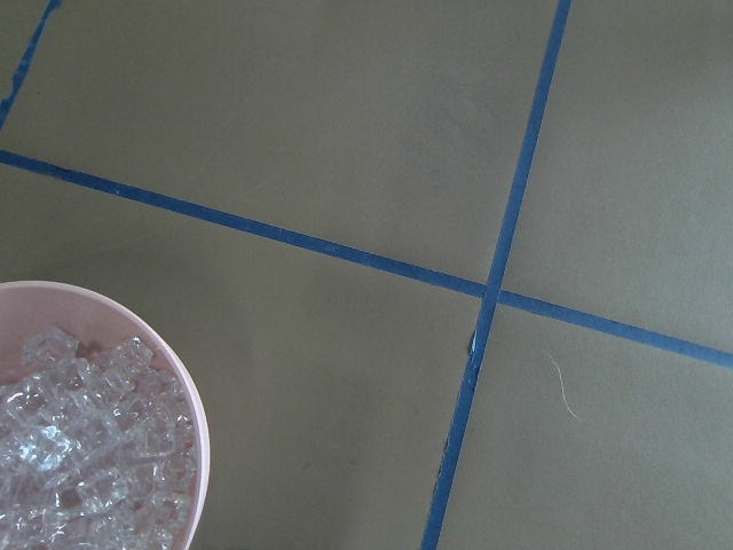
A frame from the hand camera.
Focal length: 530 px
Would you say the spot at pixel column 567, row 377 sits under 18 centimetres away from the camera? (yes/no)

no

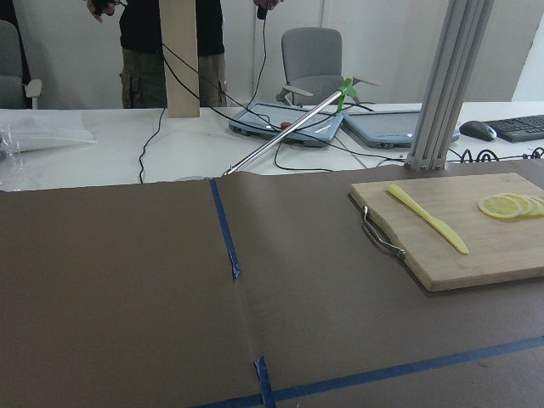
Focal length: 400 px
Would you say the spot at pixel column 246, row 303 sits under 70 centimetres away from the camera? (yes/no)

yes

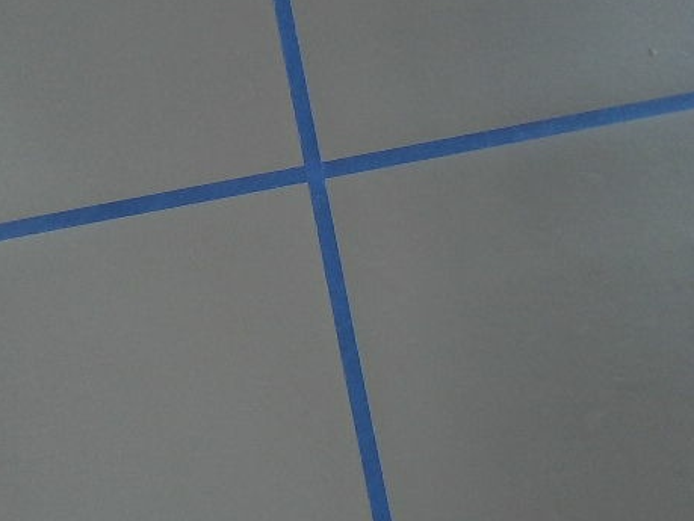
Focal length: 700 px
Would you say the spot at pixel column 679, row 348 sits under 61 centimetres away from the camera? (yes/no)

yes

